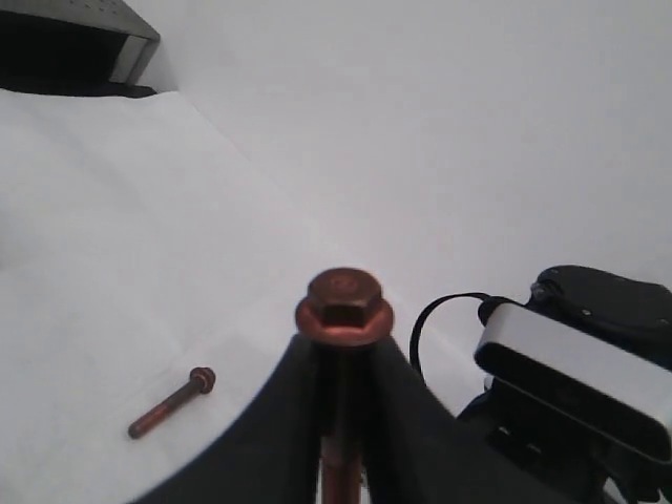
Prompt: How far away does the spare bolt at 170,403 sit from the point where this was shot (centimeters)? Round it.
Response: Approximately 34 centimeters.

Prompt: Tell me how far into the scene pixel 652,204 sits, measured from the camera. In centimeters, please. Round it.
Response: I'd estimate 57 centimeters.

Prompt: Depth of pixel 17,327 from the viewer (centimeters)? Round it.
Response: 32 centimeters from the camera.

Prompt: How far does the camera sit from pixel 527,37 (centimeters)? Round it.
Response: 58 centimeters, roughly.

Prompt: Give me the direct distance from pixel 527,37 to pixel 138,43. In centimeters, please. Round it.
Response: Just about 50 centimeters.

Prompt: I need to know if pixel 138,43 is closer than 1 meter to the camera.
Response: yes

